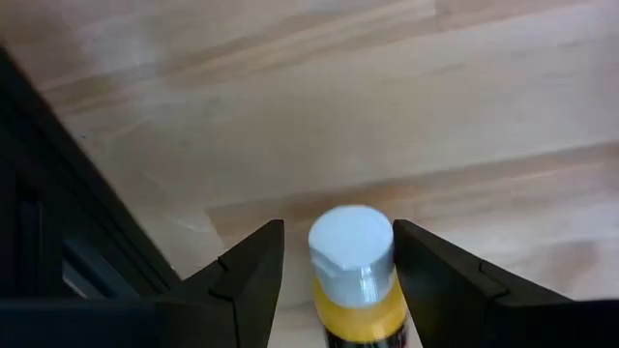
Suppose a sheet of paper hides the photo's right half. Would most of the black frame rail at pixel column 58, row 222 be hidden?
no
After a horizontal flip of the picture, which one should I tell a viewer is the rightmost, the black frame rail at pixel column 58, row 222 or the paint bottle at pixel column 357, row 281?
the black frame rail
